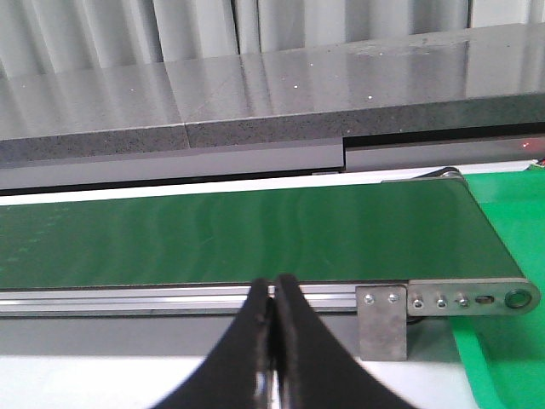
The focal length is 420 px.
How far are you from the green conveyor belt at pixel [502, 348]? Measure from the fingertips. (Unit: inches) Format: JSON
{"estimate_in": 10.5}

